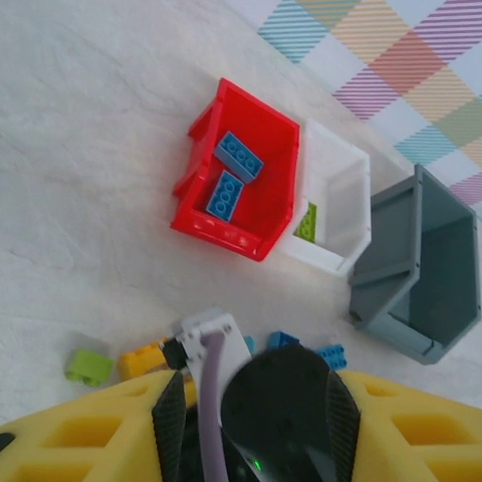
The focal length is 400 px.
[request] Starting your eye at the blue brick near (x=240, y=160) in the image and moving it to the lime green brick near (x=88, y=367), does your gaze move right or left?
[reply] left
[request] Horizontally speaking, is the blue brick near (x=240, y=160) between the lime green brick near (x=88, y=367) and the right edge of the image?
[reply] yes
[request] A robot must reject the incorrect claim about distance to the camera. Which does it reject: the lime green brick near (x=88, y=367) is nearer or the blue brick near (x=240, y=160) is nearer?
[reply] the blue brick is nearer
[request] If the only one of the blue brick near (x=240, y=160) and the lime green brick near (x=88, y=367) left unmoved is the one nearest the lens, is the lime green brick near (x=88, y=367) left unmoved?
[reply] yes
